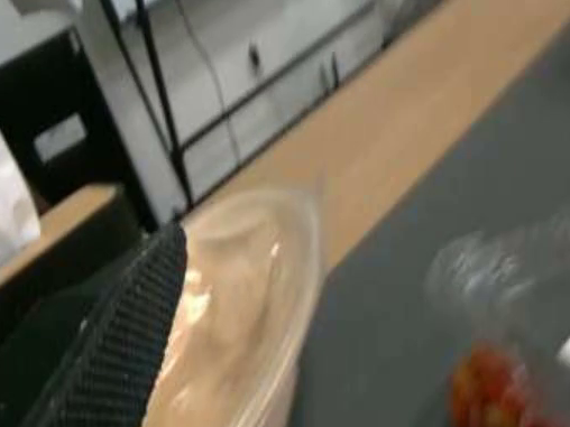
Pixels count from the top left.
> 0.6 meters — is the beige shallow bowl located at [228, 347] closer than that to the camera?
Yes.
> Estimate how far from the lens pixel [242, 347] is. Answer in a sentence.
As far as I can tell, pixel [242, 347] is 0.28 meters from the camera.
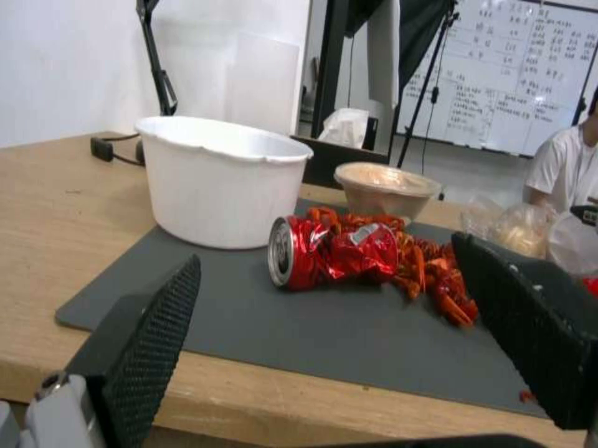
> 0.5 meters — is the can located at [330, 252] closer than that to the camera?
Yes.
> Estimate how far from the lens pixel [506, 96] is. Answer in a sentence.
As far as I can tell, pixel [506, 96] is 2.38 meters from the camera.
